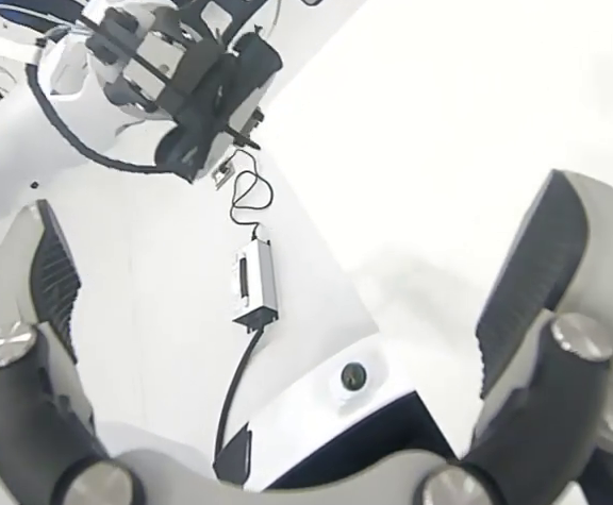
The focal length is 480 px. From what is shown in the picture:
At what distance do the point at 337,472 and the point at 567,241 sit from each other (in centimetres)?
87.4

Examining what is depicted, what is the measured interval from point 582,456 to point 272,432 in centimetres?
94.8

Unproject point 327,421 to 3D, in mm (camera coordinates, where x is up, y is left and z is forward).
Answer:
(-279, -32, 883)

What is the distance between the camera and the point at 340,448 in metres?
0.865

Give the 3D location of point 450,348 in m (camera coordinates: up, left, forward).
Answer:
(-0.082, -0.132, 0.469)

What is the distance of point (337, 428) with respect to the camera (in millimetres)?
865

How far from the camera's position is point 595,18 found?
0.472 meters

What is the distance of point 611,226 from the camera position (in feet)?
0.263

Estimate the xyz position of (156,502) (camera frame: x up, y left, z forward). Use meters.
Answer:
(-0.030, 0.019, 0.065)

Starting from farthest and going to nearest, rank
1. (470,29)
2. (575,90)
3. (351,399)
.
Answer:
(351,399) → (470,29) → (575,90)

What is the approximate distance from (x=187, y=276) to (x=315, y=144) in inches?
52.68

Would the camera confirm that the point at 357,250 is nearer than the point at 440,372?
No

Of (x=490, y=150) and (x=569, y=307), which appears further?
(x=490, y=150)

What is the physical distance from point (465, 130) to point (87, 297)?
2244 millimetres

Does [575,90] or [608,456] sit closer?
[608,456]

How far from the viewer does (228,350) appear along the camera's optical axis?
5.308ft

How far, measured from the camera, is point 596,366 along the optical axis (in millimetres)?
73

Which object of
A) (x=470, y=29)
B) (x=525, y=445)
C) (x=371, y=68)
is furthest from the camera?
(x=371, y=68)

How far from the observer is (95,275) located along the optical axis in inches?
94.41

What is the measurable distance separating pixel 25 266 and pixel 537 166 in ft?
1.557

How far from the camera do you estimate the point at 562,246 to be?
0.082 m

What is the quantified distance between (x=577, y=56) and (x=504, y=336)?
0.505m

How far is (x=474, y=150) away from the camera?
513 mm
